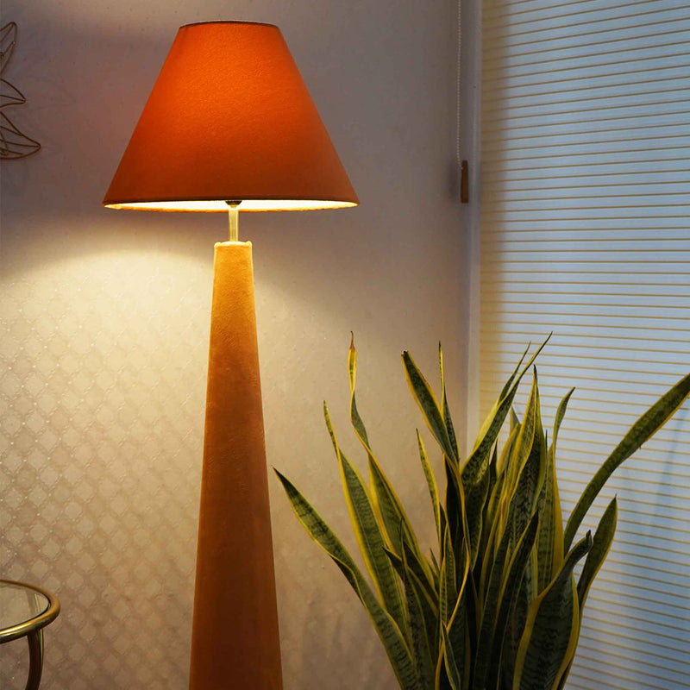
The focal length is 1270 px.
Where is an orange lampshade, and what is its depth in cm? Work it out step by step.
Pixel: (230, 130)
Edge pixels: (135, 128), (327, 134)
Size in pixels = √((327 − 135)² + (134 − 128)²) = 192 px
Physical size ≈ 31.0 cm
Depth = focal length × physical size / size in pixels = 1270 × 31.0 / 192 = 205.1 cm
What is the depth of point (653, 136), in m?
2.651
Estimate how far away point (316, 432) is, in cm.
275.9
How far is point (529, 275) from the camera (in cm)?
288.2
